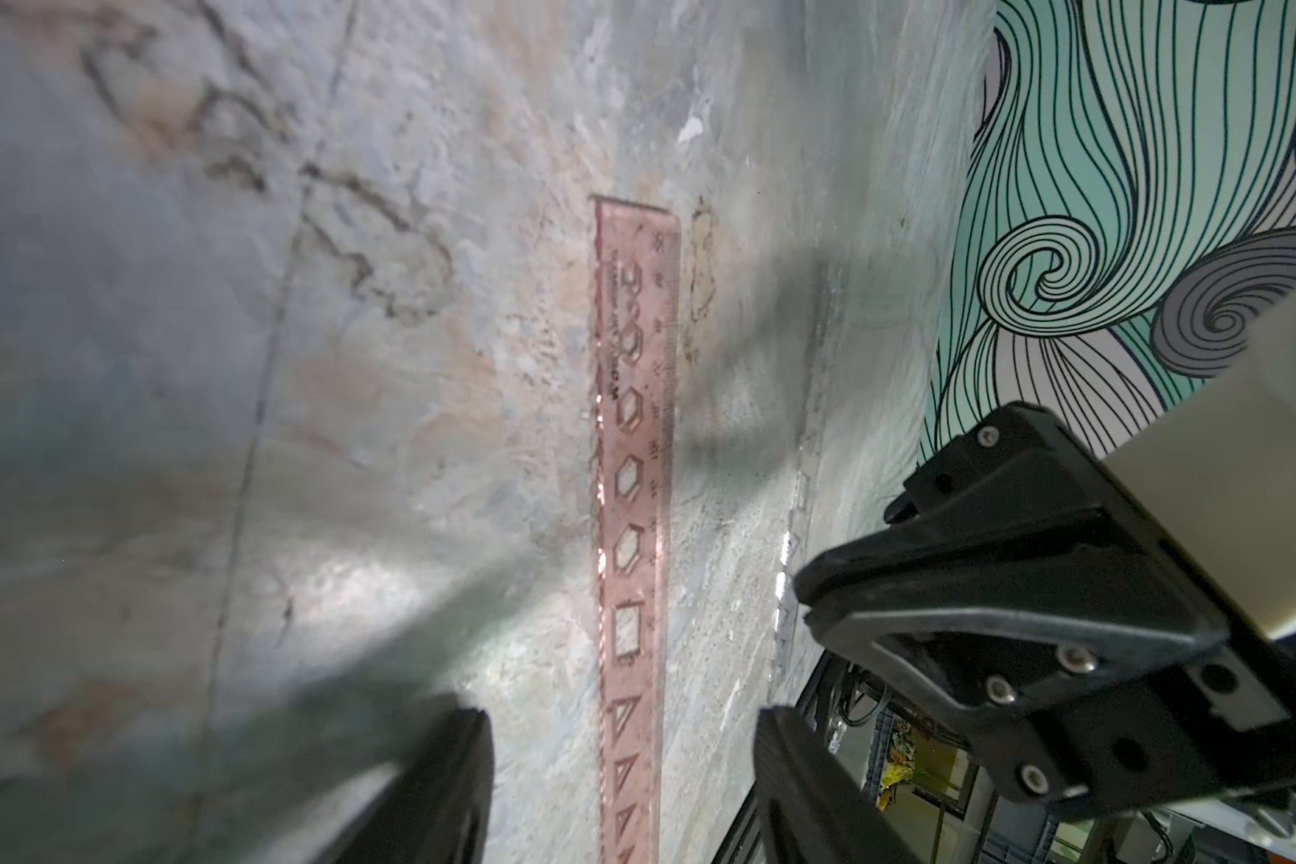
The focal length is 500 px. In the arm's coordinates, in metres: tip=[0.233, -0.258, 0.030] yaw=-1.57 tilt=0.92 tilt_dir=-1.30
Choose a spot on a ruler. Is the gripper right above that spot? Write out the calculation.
Ruler: pixel (632, 460)
Going straight down, the gripper lands at: (533, 674)
Gap right in the picture: about 0.034 m
Gap up in the picture: about 0.039 m
Picture right, in the arm's axes = (cos(yaw), sin(yaw)) = (cos(-1.57), sin(-1.57)) = (0.001, -1.000)
Picture up, in the arm's axes = (-sin(yaw), cos(yaw)) = (1.000, 0.001)
Move = gap right * picture right + gap up * picture up = 0.034 * (0.001, -1.000) + 0.039 * (1.000, 0.001) = (0.039, -0.034) m
Target = tip + move = (0.233, -0.258) + (0.039, -0.034) = (0.272, -0.292) m
Distance to move = sqrt(0.039^2 + (-0.034)^2) = 0.052 m
Lined up (within 0.02 m)? 0.052 >= 0.02, so no
